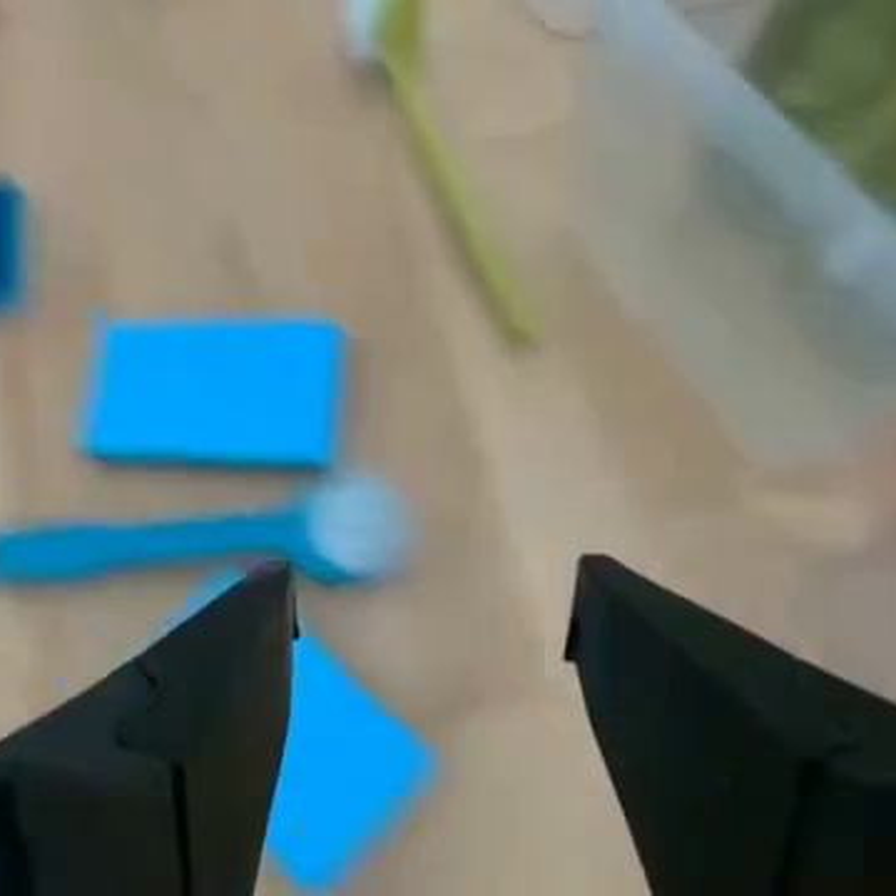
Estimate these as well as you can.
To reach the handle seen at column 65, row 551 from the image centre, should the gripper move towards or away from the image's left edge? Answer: towards
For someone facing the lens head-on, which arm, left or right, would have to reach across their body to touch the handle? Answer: left
